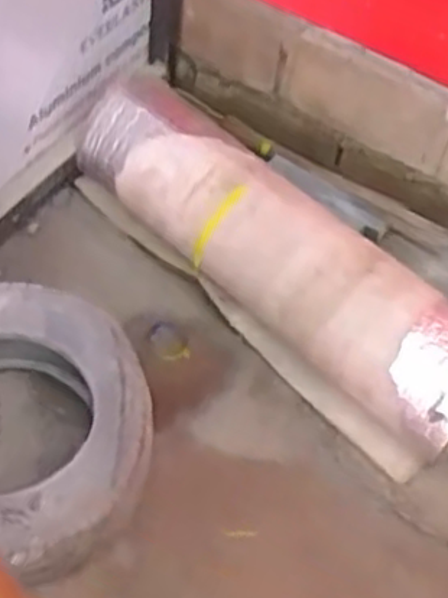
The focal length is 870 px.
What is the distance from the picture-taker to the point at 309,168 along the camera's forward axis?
7.293 feet

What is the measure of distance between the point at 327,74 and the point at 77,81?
22.31 inches

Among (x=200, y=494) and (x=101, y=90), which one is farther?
(x=101, y=90)

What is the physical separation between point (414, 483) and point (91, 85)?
1119mm

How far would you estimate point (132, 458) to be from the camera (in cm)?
151.3

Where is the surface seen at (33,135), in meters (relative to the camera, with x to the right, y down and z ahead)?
(-0.402, -0.343, 1.899)

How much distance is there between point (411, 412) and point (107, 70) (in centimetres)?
103.6

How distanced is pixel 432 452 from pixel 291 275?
1.491ft

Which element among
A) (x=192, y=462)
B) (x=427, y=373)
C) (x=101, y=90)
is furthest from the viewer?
(x=101, y=90)

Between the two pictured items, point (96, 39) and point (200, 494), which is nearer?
point (200, 494)

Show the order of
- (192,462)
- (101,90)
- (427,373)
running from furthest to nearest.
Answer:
(101,90) → (192,462) → (427,373)

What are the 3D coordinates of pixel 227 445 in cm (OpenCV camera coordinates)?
(0.8, 30.9, 182.4)

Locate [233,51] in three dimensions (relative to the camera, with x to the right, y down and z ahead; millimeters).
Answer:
(22, -594, 2208)

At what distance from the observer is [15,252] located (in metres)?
2.047

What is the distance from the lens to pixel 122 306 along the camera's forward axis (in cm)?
200.7

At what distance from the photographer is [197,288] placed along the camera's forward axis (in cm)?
199.7

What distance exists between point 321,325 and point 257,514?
0.404 m

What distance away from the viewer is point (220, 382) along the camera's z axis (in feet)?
6.192

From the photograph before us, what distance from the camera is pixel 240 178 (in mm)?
1871

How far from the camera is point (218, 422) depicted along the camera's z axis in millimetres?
1848

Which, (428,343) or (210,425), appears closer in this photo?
(428,343)

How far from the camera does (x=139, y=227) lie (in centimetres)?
202.5

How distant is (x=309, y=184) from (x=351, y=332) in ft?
1.766
